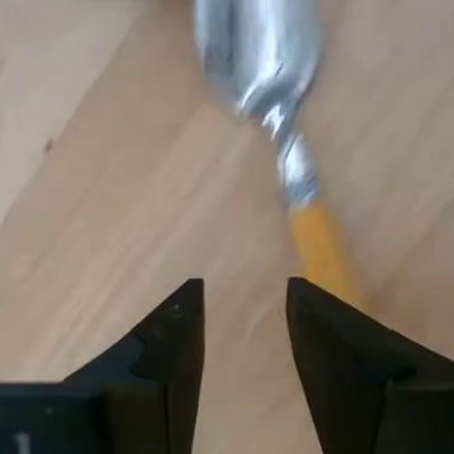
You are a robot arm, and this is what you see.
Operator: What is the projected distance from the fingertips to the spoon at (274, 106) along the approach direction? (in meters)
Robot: 0.066
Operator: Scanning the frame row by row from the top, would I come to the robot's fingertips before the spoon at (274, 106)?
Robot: no
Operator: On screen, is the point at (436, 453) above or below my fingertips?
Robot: below
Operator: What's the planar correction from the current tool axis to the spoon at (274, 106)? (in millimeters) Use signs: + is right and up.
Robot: 15, 47
